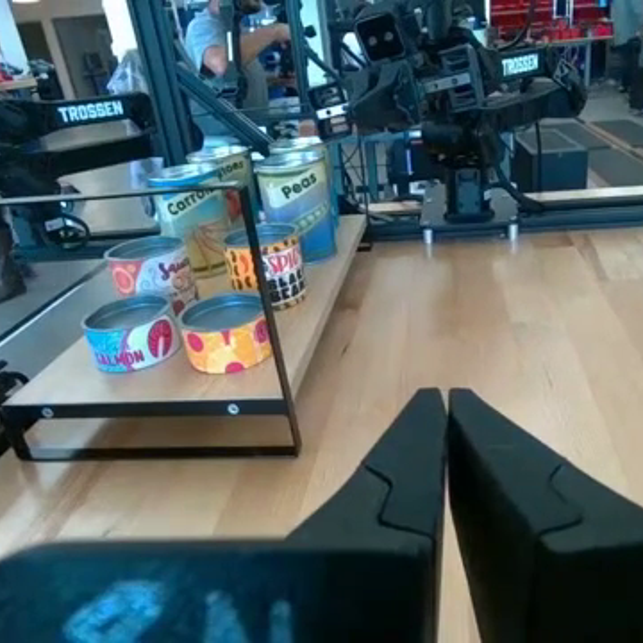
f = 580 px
- Could you tell me the width of the small can @ x=222, y=320? [mm]
- 57mm.
